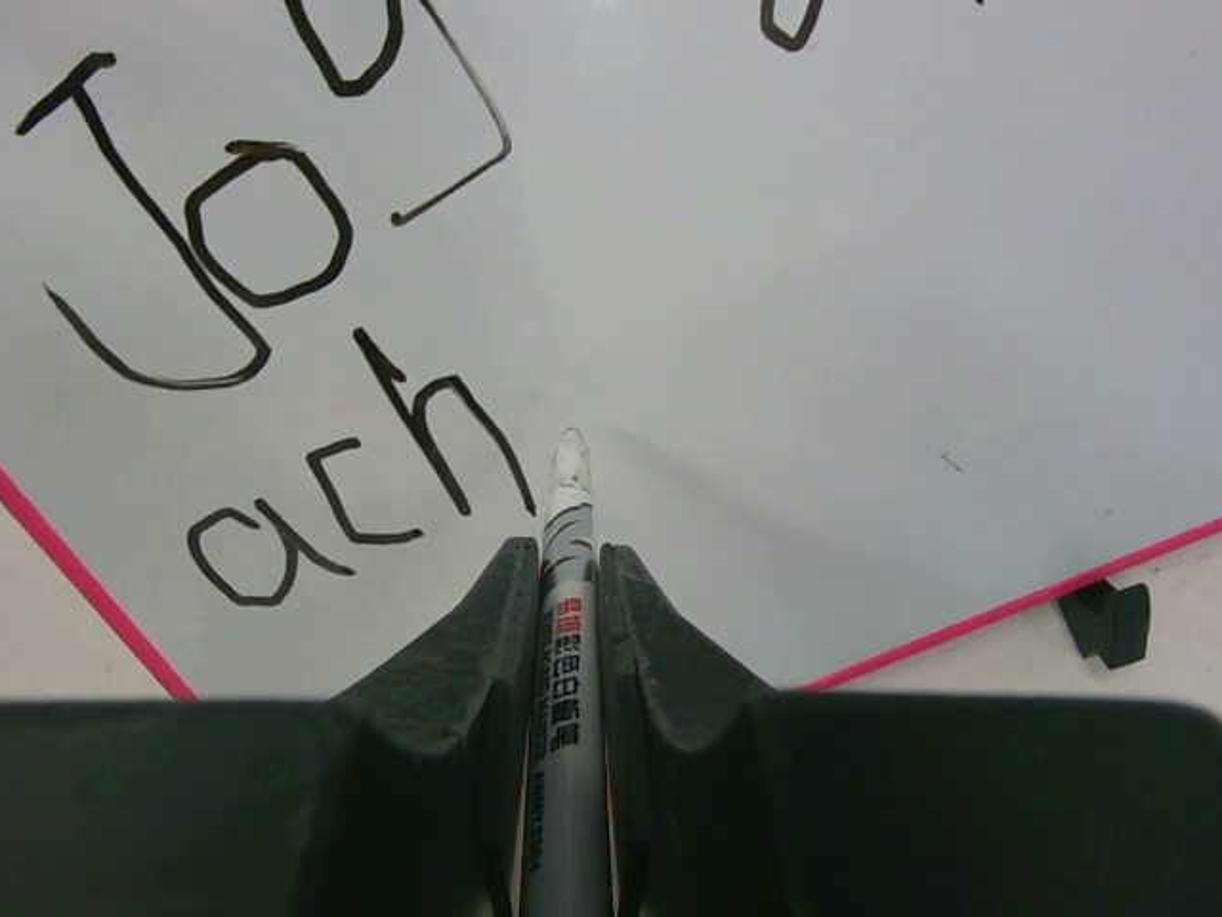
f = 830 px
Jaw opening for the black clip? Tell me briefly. I'd say 2.8cm.
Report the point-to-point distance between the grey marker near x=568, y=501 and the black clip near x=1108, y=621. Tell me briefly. That's roughly 21.2cm.
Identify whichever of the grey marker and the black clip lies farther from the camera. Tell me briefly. The black clip lies farther out.
